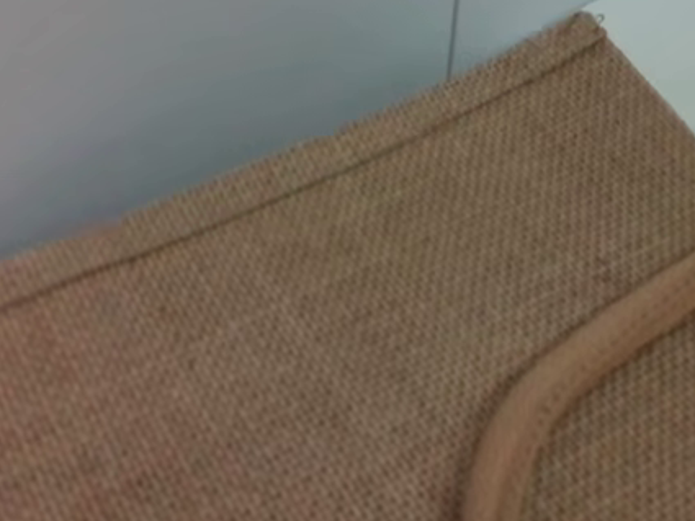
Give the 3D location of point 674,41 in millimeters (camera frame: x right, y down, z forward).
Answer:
(131, -88, 404)

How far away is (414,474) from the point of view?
230mm

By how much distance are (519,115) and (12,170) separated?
14.3cm

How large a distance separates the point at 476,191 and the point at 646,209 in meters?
0.047

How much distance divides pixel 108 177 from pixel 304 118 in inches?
3.00

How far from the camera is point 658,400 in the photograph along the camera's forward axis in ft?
0.808

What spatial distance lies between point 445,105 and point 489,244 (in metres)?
0.048

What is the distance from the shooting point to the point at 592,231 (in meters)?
0.272

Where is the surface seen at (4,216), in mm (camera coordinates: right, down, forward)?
(-92, -12, 267)

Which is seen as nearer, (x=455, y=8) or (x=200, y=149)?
(x=200, y=149)

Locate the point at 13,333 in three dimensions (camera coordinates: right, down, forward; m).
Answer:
(-0.081, 0.018, 0.243)

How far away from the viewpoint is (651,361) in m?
0.252

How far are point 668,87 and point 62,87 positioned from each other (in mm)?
232

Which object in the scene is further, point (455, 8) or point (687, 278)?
point (455, 8)

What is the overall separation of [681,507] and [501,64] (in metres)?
0.137

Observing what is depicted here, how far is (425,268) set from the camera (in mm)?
262

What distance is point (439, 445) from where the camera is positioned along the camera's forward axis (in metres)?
0.235

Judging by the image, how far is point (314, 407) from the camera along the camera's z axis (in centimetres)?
23.8

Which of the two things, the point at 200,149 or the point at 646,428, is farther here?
the point at 200,149

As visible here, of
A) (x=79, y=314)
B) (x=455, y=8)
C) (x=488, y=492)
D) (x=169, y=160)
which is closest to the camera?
(x=488, y=492)

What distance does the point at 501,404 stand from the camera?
235mm

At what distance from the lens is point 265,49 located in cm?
30.1

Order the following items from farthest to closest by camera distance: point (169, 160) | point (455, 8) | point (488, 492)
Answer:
point (455, 8) > point (169, 160) > point (488, 492)
